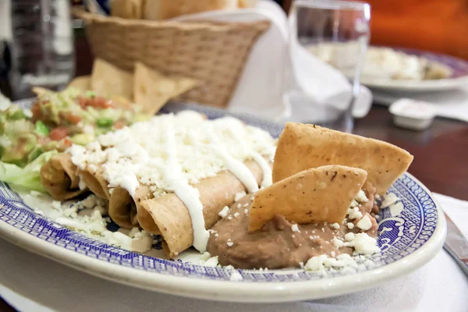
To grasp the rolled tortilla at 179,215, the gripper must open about 28 mm.
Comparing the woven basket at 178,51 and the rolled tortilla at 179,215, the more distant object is the woven basket.
